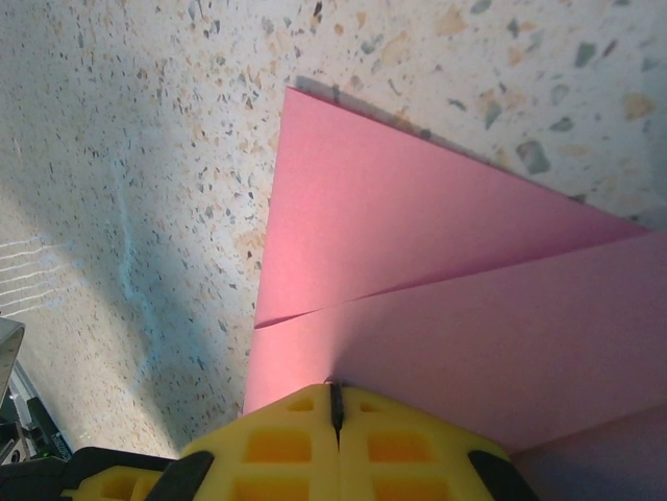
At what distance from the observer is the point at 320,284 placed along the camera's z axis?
8.9cm

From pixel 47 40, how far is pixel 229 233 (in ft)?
0.418

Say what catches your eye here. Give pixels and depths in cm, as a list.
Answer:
- paper (438, 240): 6.7 cm

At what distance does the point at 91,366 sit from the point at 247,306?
7.76 inches

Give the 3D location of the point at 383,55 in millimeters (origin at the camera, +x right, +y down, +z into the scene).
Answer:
(8, -32, 65)

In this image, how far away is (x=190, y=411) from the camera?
159 millimetres

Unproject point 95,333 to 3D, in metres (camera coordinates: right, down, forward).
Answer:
(-0.132, 0.043, 0.223)

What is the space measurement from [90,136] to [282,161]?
0.367ft

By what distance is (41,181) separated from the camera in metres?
0.218

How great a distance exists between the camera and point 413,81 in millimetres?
62

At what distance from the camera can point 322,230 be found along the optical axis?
0.084 m

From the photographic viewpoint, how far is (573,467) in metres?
0.062

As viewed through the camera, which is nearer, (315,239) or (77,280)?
(315,239)

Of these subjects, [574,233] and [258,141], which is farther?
[258,141]

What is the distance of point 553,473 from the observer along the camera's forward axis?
0.212ft

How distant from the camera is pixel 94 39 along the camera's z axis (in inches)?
5.17

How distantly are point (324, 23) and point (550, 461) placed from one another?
82 mm

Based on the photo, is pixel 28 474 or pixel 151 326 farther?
pixel 151 326
